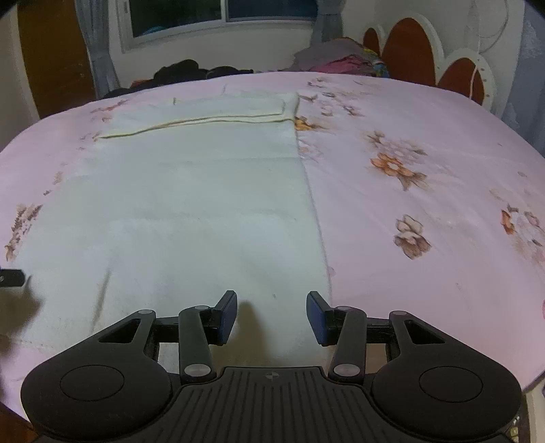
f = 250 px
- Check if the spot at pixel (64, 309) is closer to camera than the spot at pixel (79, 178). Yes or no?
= Yes.
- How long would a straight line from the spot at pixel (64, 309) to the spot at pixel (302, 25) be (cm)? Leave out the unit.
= 226.4
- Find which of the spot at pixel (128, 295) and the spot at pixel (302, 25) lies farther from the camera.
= spot at pixel (302, 25)
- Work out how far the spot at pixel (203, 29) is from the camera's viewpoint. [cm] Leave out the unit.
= 147.5
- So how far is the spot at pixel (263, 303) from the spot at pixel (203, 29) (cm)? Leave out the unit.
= 219.1
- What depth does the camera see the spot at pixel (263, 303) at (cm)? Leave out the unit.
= 18.2
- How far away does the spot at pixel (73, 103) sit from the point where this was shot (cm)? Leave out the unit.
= 157.5
